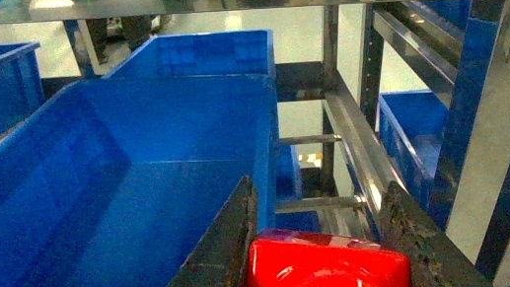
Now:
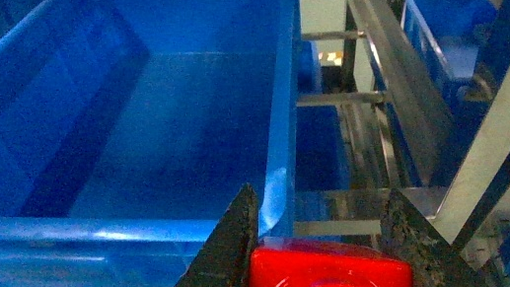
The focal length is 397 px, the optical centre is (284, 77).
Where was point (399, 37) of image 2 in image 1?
[373, 141]
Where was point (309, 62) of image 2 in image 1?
[288, 164]
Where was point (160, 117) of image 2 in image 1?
[137, 230]
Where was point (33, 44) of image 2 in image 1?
[16, 158]
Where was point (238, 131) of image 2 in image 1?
hidden
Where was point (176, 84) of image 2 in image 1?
[155, 193]
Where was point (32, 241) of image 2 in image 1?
out of view
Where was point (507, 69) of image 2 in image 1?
[459, 177]
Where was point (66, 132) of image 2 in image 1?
[37, 249]
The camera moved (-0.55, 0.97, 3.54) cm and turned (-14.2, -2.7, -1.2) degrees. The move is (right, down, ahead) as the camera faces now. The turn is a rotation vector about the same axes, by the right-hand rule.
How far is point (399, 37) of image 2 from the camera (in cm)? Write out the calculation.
Match in image 1: (373, 141)
Lens distortion: small
With the camera's turn undone = (373, 141) rotated by (14.2, 2.7, 1.2) degrees = (392, 44)
Shift in x = 392 − 399 = -7 px, too small to triangulate
Depth ≈ 67.1 cm
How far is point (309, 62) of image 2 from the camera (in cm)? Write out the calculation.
Match in image 1: (288, 164)
Lens distortion: small
With the camera's turn undone = (288, 164) rotated by (14.2, 2.7, 1.2) degrees = (306, 65)
Shift in x = 306 − 309 = -3 px, too small to triangulate
Depth ≈ 108.8 cm
